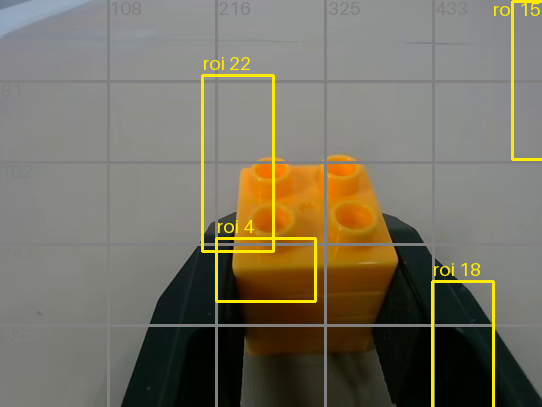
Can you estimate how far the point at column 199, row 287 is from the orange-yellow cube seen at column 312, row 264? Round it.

approximately 2 cm

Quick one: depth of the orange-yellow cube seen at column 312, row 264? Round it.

approximately 6 cm

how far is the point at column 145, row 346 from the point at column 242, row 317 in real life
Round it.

approximately 2 cm

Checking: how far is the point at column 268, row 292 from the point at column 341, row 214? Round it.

approximately 2 cm

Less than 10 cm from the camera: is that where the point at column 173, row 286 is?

yes

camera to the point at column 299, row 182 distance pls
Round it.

approximately 8 cm

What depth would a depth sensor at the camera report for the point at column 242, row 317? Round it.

approximately 7 cm

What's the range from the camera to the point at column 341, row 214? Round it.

approximately 7 cm

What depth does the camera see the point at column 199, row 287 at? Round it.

approximately 6 cm

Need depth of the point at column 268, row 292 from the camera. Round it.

approximately 7 cm

